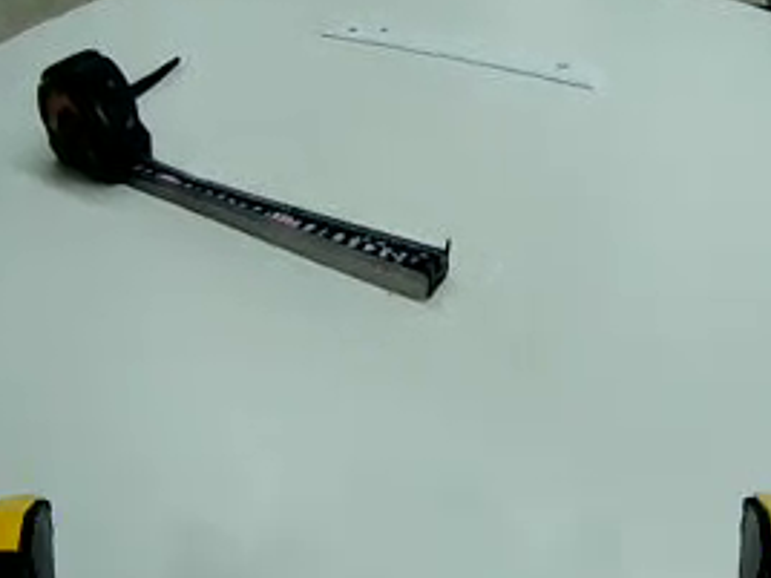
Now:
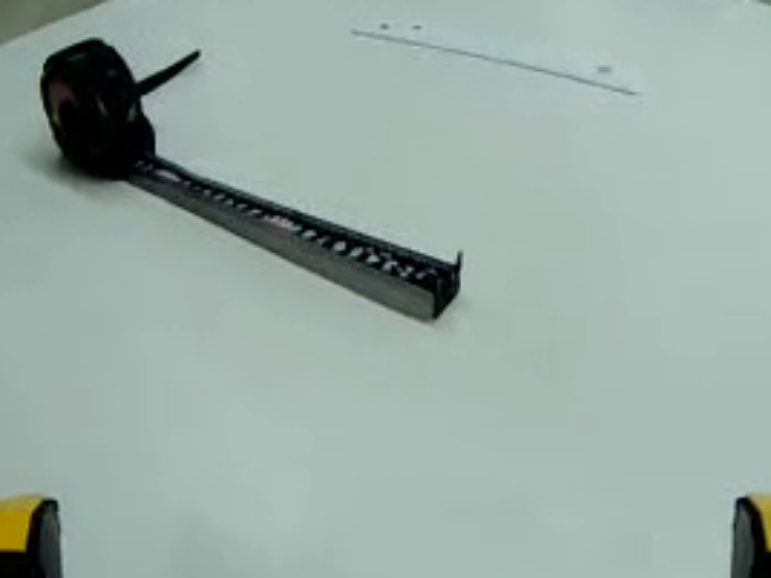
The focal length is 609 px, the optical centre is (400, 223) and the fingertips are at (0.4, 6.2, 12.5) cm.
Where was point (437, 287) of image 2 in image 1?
[429, 270]
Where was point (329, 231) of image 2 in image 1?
[328, 224]
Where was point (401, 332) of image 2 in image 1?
[398, 312]
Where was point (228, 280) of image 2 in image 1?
[225, 274]
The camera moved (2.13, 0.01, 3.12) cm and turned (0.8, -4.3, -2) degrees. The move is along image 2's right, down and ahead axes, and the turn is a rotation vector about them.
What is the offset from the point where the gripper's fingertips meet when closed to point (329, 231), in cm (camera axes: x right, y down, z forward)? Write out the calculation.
In image 1: (328, 224)
Lens distortion: small
Corrected for the turn = (328, 224) rotated by (-0.8, 4.3, 2) degrees = (374, 231)
Disparity in x = 374 − 329 = 45 px
Pixels from centre = 374 − 400 = -26 px
Depth = (focal length × move right − pixels from centre × move ahead) ÷ disparity = (609 × 2.13 − (-26) × 3.12) ÷ 45 = (1297.17 − (-81.12)) ÷ 45 = 1378.29 ÷ 45 = 30.6 cm
Right of the camera = (x − centre x) × depth ÷ focal length = (329 − 400) × 30.6 ÷ 609 = -3.6 cm
Down from the camera = (y − centre y) × depth ÷ focal length = (231 − 223) × 30.6 ÷ 609 = 0.4 cm
From the fingertips = (right, down, depth) − fingertips = (-3.6, 0.4, 30.6) − (0.4, 6.2, 12.5) = (-4.0, -5.8, 18.1) cm
Between the fingers? no
